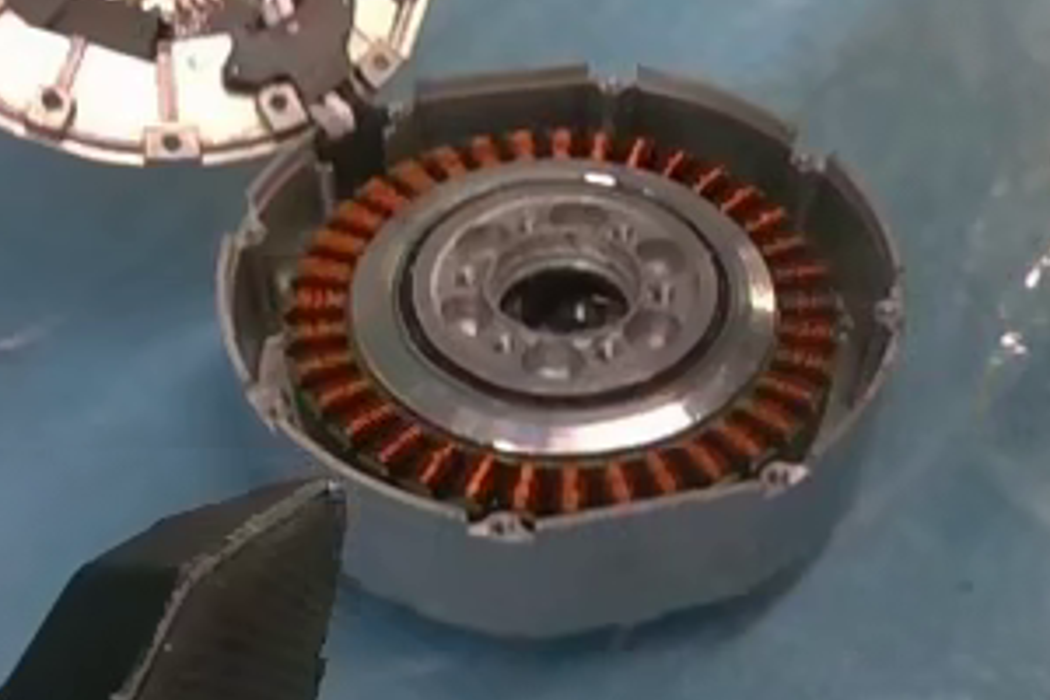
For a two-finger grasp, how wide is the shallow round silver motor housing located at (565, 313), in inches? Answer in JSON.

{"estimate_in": 3.5}

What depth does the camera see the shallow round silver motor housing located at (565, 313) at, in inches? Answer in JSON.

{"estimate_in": 7.9}

